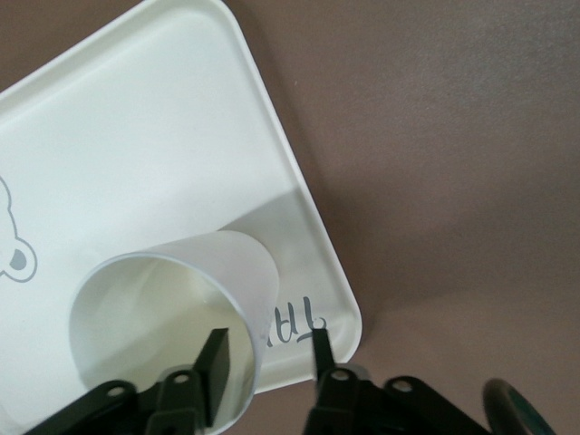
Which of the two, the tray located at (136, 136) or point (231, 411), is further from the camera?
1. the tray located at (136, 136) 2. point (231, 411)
1.
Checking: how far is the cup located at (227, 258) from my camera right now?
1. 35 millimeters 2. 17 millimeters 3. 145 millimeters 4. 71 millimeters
3.
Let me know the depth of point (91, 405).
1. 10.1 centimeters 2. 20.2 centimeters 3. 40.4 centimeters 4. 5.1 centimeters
1.
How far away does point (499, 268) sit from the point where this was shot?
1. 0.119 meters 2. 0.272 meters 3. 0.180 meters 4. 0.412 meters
3.
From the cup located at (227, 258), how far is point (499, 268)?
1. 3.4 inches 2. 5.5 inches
2.
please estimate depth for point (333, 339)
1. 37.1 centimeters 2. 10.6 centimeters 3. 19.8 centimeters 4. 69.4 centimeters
3.
